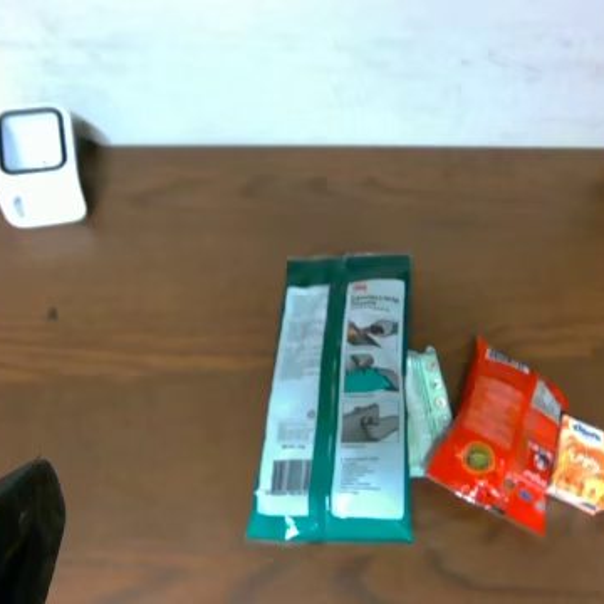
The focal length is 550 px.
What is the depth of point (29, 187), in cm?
59.7
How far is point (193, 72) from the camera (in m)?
0.66
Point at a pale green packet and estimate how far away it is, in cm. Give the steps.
Location: (425, 386)
Endpoints: (425, 351), (430, 457)
Size in the image = sqrt((430 - 425)^2 + (457 - 351)^2) = 106 px
Real size: about 10.4 cm
Distance = focal length * real size / size in the image = 550 * 10.4 / 106 = 54.0 cm
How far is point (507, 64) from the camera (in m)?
0.69
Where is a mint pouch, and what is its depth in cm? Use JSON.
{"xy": [333, 479], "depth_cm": 46.1}
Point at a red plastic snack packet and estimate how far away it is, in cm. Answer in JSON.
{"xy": [492, 460], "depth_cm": 47.6}
